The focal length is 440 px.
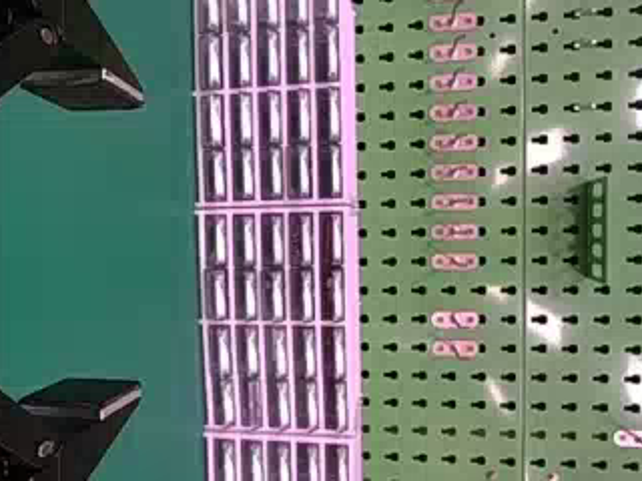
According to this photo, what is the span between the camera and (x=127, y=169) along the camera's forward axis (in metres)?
0.489

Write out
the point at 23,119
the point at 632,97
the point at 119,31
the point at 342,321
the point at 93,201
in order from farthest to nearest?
the point at 632,97 > the point at 342,321 > the point at 119,31 > the point at 93,201 > the point at 23,119

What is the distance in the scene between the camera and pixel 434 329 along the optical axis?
0.740 metres

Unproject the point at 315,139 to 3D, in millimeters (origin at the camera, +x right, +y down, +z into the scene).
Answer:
(-6, -141, 605)

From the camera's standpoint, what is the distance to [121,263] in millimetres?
477

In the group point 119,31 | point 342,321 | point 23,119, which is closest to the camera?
point 23,119

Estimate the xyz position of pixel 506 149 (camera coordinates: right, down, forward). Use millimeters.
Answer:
(309, -152, 707)

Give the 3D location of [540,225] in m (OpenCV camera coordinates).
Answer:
(0.365, -0.025, 0.701)

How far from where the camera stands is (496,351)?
0.723 meters

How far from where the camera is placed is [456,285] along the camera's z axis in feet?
2.393

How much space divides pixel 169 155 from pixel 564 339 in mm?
680

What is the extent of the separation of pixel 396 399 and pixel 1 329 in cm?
63.4

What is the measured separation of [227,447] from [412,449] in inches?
12.81

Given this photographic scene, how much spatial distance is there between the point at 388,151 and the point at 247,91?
256 millimetres

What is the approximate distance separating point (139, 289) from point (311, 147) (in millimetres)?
290

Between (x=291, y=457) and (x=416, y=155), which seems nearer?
(x=291, y=457)

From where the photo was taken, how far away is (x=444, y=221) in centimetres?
72.9

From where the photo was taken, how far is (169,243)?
1.885 ft

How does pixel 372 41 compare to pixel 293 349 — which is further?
pixel 372 41

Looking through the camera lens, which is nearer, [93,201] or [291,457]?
[93,201]

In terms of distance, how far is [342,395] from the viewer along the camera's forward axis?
613 mm

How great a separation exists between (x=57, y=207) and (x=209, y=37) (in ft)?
1.175

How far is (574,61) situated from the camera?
0.684 metres
